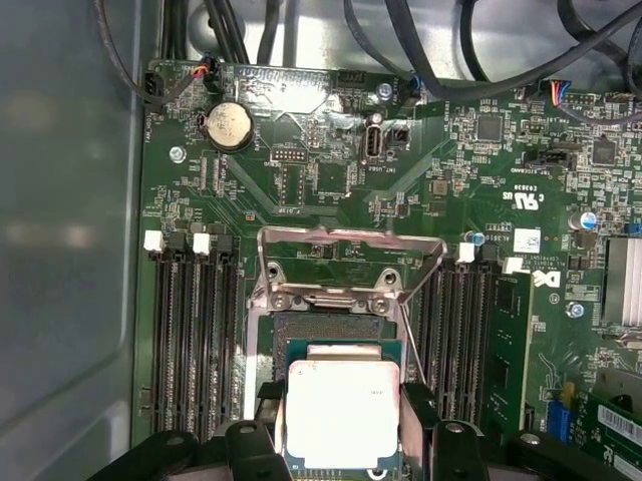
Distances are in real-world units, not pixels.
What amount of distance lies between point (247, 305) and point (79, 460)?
8.8 cm

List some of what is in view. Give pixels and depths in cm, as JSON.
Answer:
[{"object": "open socket", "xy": [302, 325], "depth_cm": 18.4}, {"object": "green motherboard", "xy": [331, 170], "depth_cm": 18.7}, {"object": "cpu", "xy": [341, 413], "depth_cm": 14.3}]

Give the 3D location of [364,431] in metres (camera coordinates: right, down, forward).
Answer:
(0.016, 0.068, 0.144)

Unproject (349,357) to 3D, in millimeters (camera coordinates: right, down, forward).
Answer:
(11, 42, 148)

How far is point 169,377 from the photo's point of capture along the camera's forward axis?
18.6 centimetres

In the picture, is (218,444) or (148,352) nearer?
(218,444)

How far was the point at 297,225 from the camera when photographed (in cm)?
18.7

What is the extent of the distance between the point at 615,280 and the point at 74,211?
0.768ft

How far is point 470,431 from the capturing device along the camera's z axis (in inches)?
4.07

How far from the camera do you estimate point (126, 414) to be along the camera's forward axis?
185mm

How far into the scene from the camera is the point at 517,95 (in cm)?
19.0

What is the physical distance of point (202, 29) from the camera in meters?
0.198

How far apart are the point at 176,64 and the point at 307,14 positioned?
7.0cm

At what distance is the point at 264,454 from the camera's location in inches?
3.62

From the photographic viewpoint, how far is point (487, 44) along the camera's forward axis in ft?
0.660

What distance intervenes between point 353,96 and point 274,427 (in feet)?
0.480

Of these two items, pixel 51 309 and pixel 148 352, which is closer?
pixel 51 309

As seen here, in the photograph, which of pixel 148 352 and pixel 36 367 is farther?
pixel 148 352
